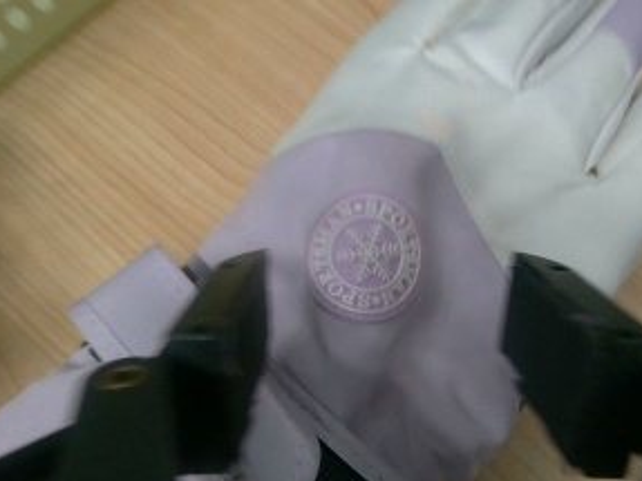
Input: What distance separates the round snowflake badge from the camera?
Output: 10.9 cm
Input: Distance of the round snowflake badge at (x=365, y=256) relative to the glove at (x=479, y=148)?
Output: 4.3 cm
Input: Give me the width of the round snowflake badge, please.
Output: 2.5 cm
